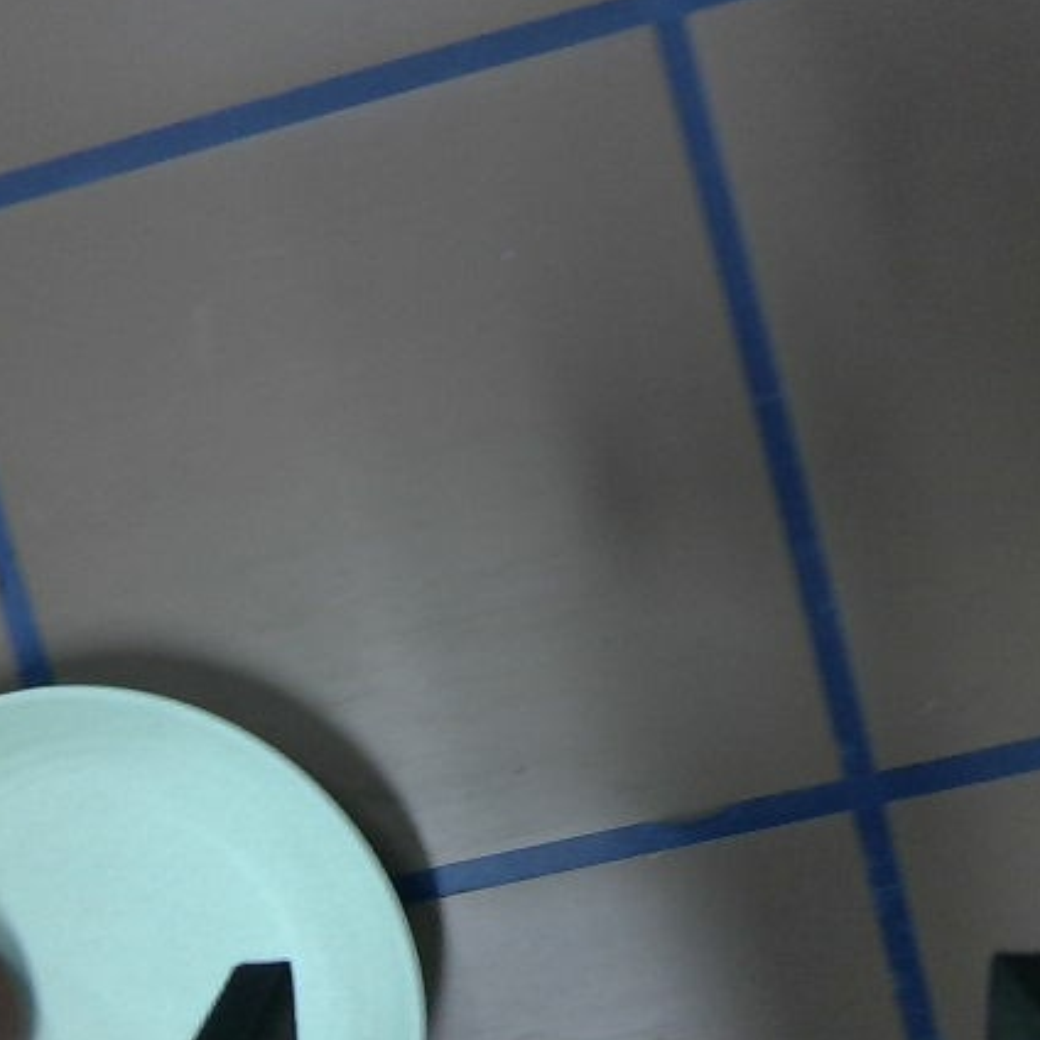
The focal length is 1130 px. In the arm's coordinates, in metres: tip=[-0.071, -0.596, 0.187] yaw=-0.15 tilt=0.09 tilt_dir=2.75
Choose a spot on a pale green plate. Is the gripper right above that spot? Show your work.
Pale green plate: pixel (111, 832)
Where the gripper would land: (642, 713)
Error right in the image ~ -0.168 m
Error up in the image ~ -0.039 m
Image right, in the arm's axes = (cos(yaw), sin(yaw)) = (cos(-0.15), sin(-0.15)) = (0.989, -0.149)
Image up, in the arm's axes = (-sin(yaw), cos(yaw)) = (0.149, 0.989)
Move = error right * image right + error up * image up = -0.168 * (0.989, -0.149) + (-0.039) * (0.149, 0.989) = (-0.172, -0.014) m
Goal = tip + move = (-0.071, -0.596) + (-0.172, -0.014) = (-0.243, -0.610) m
Length of the move = sqrt((-0.172)**2 + (-0.014)**2) = 0.173 m
Lined up (within 0.02 m)? 0.173 >= 0.02, so no
